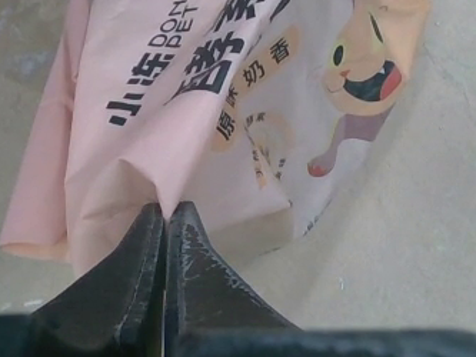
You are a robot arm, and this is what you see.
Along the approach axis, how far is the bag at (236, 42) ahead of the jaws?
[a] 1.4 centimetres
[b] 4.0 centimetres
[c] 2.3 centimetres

b

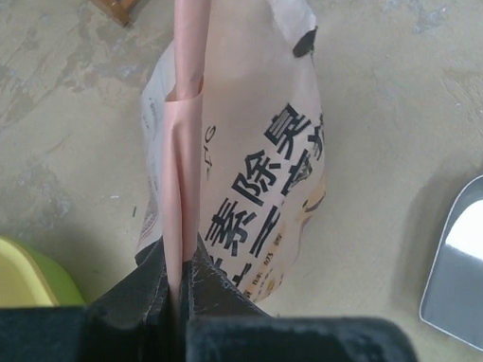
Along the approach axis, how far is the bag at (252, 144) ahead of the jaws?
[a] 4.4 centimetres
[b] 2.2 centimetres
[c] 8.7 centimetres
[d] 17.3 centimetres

a

